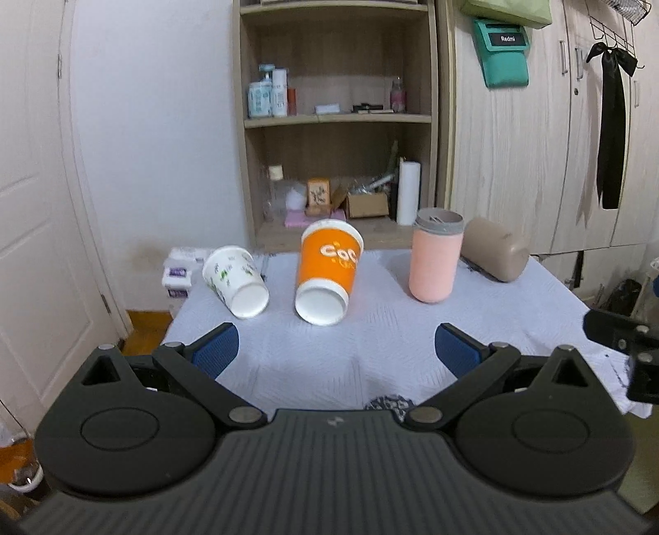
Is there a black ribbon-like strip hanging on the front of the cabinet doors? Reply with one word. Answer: Yes
How far is it from the white paper cup at pixel (235,275) over to the spot at pixel (328,272), in cm? Answer in a sentence. Answer: The real-world distance between the white paper cup at pixel (235,275) and the spot at pixel (328,272) is approximately 11.3 cm.
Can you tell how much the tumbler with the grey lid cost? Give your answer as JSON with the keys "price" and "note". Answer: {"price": null, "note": "The photo doesn't show what the tumbler cost."}
Distance from the pink cup at pixel (435,257) to pixel (156,55), in cm? Answer in a sentence. Answer: The direct distance between pixel (156,55) and the pink cup at pixel (435,257) works out to 118.4 cm.
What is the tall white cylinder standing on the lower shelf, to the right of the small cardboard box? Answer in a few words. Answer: It looks like a paper roll.
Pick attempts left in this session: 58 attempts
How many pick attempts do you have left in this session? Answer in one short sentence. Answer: I have 58 attempts left.
Compute the depth of the white paper cup at pixel (235,275) in camera coordinates. Give it in cm. Answer in a sentence. Answer: The estimated depth of the white paper cup at pixel (235,275) from the camera is 35.8 cm.
Of the brown cup at pixel (494,254) and the spot at pixel (328,272), which lies nearer to the camera? Answer in a sentence. Answer: Out of the brown cup at pixel (494,254) and the spot at pixel (328,272), closest to the camera is the spot at pixel (328,272).
